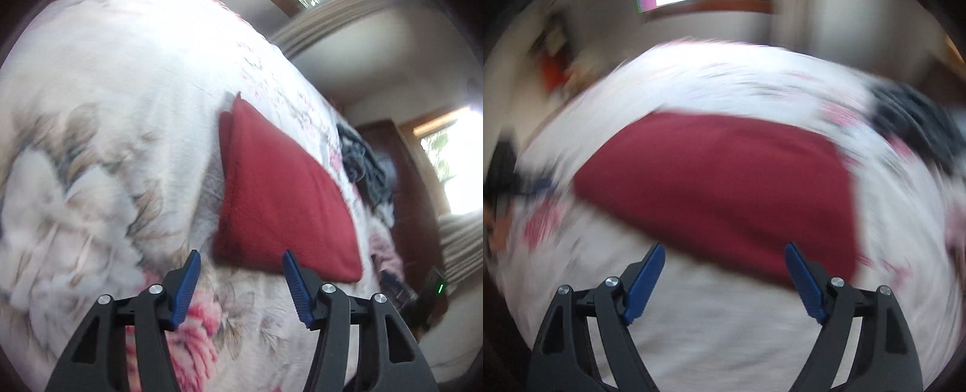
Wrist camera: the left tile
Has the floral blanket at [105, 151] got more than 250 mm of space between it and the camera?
no

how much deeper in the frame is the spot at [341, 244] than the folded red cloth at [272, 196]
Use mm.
About 143 mm.

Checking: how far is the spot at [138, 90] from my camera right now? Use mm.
It's roughly 154 mm from the lens.

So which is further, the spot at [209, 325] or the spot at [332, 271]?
The spot at [332, 271] lies farther out.

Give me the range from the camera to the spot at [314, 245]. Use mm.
Estimated at 291 mm.

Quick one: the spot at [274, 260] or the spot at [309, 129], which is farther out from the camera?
That's the spot at [309, 129].

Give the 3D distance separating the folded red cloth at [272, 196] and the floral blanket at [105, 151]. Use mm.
Close to 200 mm.

